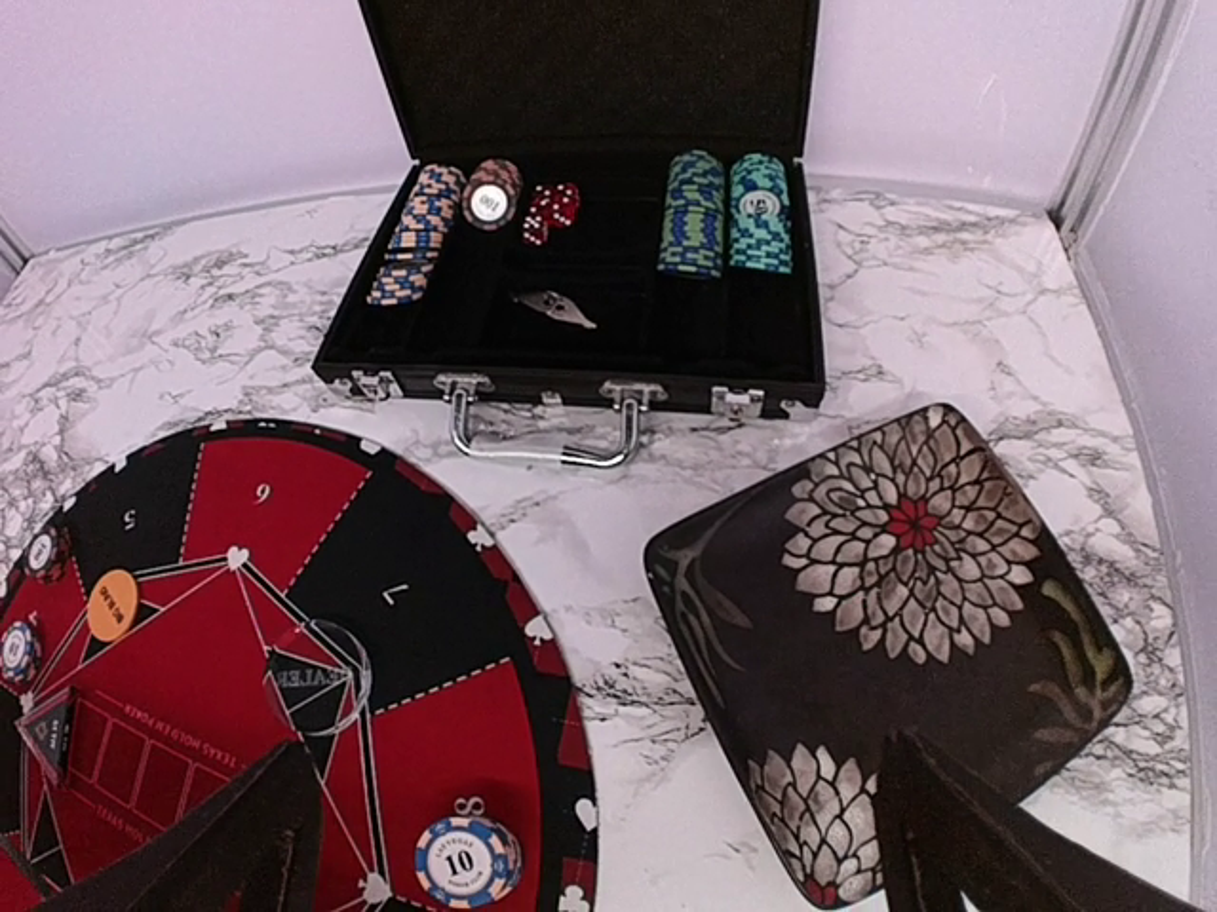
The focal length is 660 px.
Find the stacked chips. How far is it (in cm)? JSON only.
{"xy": [695, 213], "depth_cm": 38.9}
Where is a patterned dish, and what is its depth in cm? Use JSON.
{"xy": [894, 608], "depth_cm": 28.5}
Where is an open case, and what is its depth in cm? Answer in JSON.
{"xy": [590, 76], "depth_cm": 40.1}
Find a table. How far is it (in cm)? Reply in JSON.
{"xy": [191, 323], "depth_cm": 46.5}
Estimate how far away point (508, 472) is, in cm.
35.9
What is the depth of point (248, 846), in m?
0.07
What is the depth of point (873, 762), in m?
0.25
